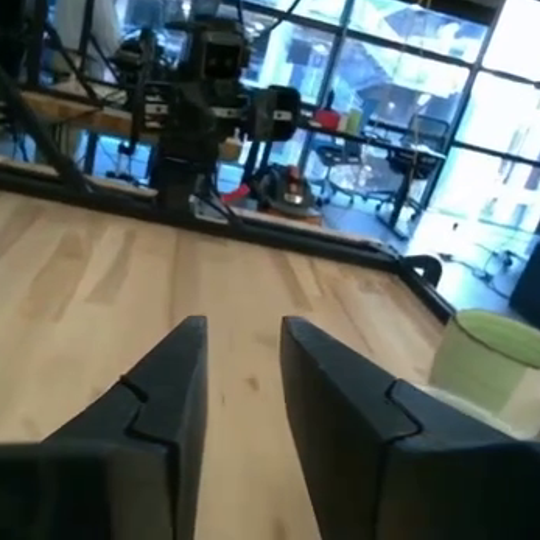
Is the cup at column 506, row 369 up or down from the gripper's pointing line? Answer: Down.
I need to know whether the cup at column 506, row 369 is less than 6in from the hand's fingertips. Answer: No.
